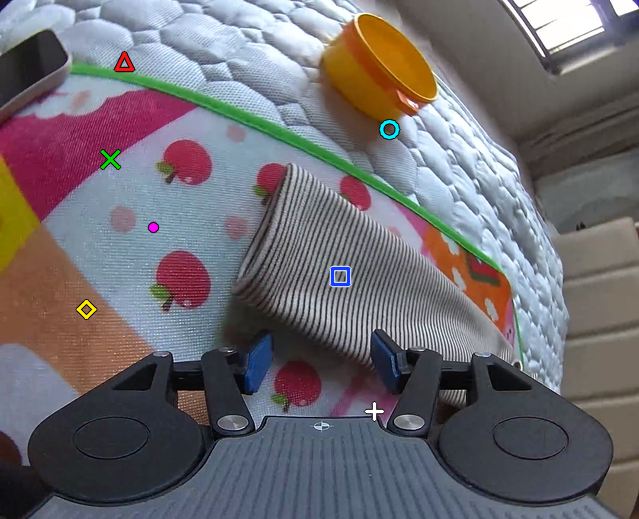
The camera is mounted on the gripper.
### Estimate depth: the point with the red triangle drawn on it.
135 mm

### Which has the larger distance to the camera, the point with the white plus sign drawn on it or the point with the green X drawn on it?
the point with the white plus sign drawn on it

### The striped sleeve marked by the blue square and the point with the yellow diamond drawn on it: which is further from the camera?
the striped sleeve marked by the blue square

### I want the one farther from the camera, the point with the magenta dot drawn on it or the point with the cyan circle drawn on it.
the point with the cyan circle drawn on it

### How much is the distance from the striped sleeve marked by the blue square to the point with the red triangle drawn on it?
206 mm

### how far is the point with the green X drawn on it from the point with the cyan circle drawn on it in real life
259 mm

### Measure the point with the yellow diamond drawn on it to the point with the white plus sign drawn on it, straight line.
177 mm

